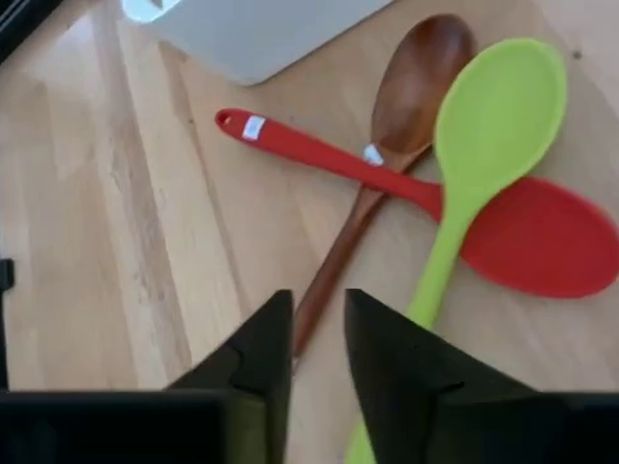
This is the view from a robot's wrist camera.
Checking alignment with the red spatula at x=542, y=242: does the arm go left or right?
To grasp the red spatula at x=542, y=242, the jaws have to slide right.
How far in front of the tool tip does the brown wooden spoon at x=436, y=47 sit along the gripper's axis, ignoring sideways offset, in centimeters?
Measured along the approach axis, the fingertips are short of the brown wooden spoon at x=436, y=47 by 11.5 centimeters.
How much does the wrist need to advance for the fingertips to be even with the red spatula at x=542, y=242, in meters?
Measured along the approach axis, the fingertips are short of the red spatula at x=542, y=242 by 0.052 meters.
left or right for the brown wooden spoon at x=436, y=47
To bring the tool in line with the brown wooden spoon at x=436, y=47, nudge it right.
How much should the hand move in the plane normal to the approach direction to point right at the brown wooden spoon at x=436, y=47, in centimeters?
The in-plane displacement from the gripper axis to the brown wooden spoon at x=436, y=47 amounts to 6.4 centimeters right and 7.0 centimeters up.
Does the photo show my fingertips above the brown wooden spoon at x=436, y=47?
No.
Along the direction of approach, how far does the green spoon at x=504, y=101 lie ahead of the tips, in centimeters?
Ignoring sideways offset, the green spoon at x=504, y=101 is ahead of the fingertips along the tool axis by 7.6 centimeters.
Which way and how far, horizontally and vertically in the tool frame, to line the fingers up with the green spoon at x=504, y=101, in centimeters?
In the gripper frame, pointing the fingers straight at the green spoon at x=504, y=101 calls for a shift of 8.0 centimeters right and 4.8 centimeters up.
